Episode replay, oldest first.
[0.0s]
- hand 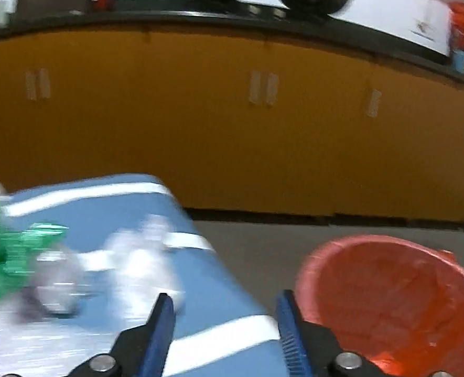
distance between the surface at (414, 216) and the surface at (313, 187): 0.56m
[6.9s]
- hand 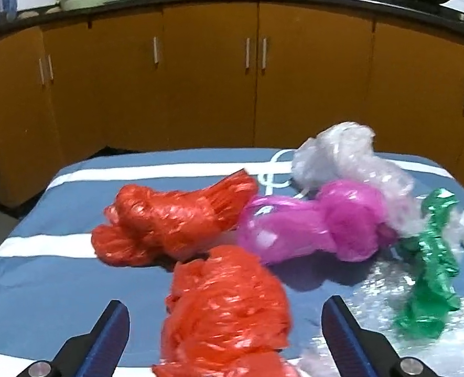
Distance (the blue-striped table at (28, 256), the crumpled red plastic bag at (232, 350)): 0.22m
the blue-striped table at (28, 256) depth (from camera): 0.25m
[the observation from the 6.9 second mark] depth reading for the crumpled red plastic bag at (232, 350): 0.13m
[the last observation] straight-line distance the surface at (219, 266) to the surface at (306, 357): 0.08m
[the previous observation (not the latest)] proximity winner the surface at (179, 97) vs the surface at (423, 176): The surface at (179, 97)
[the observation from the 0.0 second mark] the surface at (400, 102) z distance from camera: 1.07m
